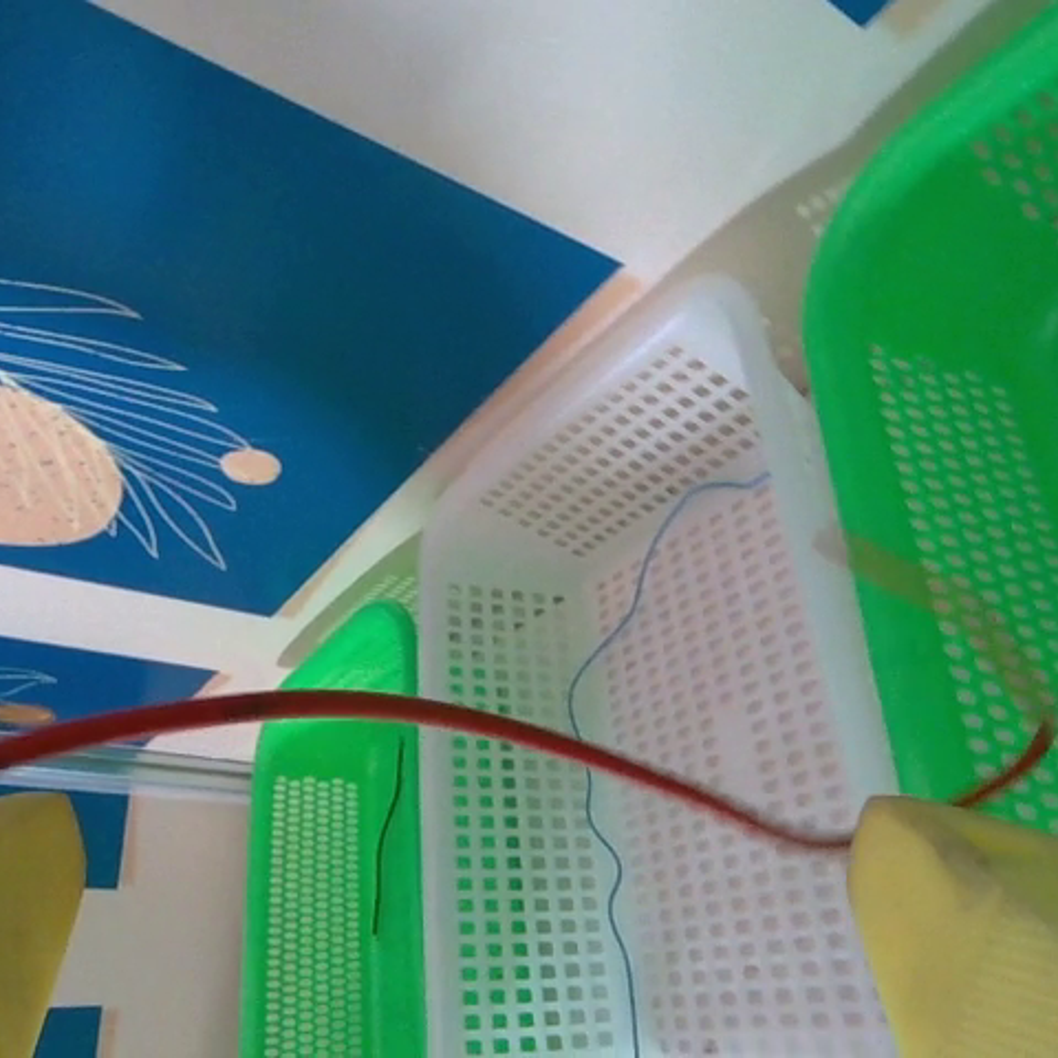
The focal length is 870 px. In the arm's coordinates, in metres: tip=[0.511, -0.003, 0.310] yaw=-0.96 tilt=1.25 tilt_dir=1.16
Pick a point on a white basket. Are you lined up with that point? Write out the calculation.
White basket: at (735, 959)
Spot straight below the gripper: right of the picture
Gap right in the picture ≈ -0.220 m
Gap up in the picture ≈ -0.007 m
Picture right, in the arm's axes = (cos(yaw), sin(yaw)) = (cos(-0.96), sin(-0.96)) = (0.574, -0.819)
Picture up, in the arm's axes = (-sin(yaw), cos(yaw)) = (0.819, 0.574)
Move = gap right × picture right + gap up × picture up = -0.220 × (0.574, -0.819) + (-0.007) × (0.819, 0.574) = (-0.132, 0.176) m
New position = tip + move = (0.511, -0.003) + (-0.132, 0.176) = (0.379, 0.173) m
Length of the move = √((-0.132)² + 0.176²) = 0.220 m
Lined up (within 0.02 m)? 0.220 ≥ 0.02, so no
